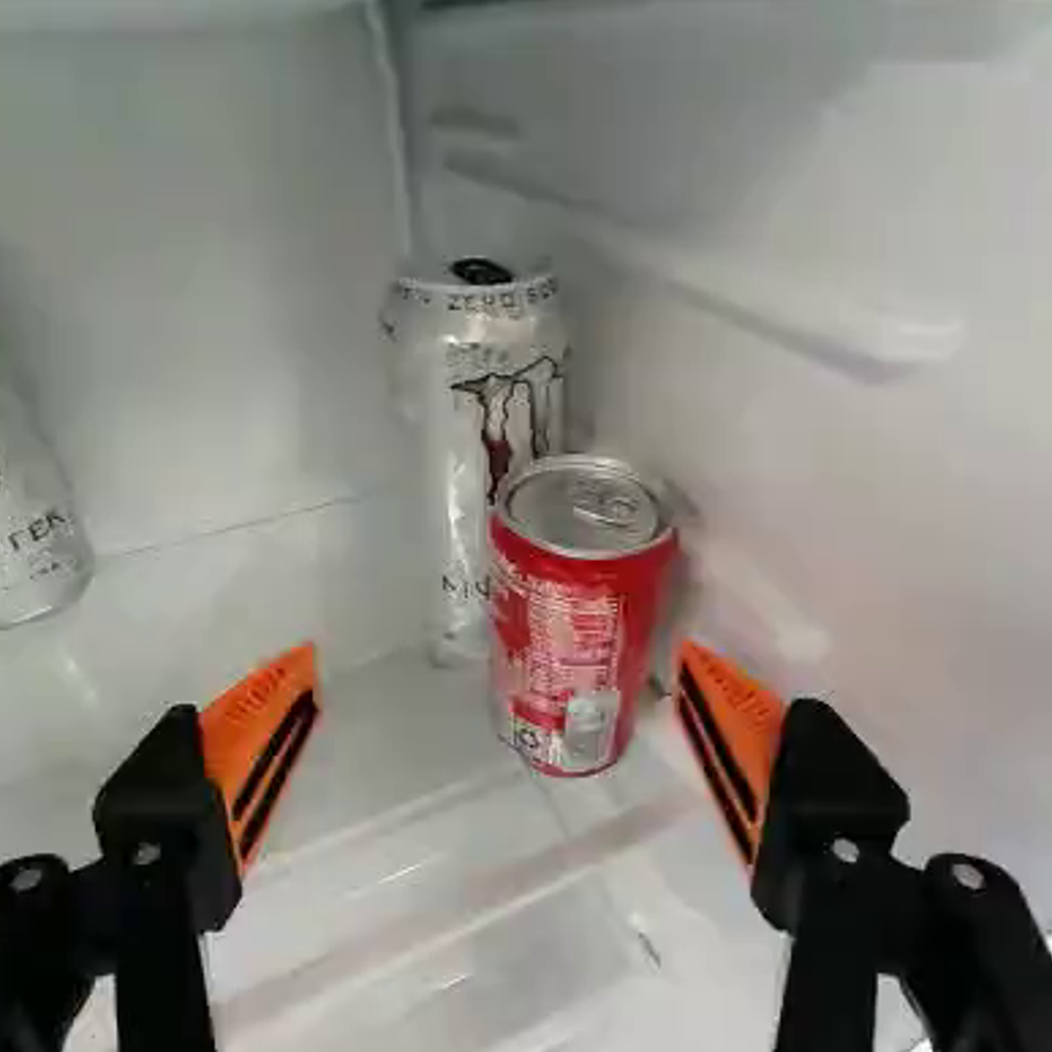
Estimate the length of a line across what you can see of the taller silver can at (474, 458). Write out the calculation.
Actual size: about 5.0 cm
Endpoints: (421, 467), (563, 445)
Size in the image = sqrt((563 - 421)^2 + (467 - 445)^2) = 144 px
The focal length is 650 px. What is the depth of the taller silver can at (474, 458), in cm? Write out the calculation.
Depth = focal length * actual size / size in the image = 650 * 5.0 / 144 = 22.6 cm
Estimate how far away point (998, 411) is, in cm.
12.5
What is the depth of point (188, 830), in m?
0.12
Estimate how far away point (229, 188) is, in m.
0.30
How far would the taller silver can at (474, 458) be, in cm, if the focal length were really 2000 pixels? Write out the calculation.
Depth = focal length * actual size / size in the image = 2000 * 5.0 / 144 = 69.4 cm
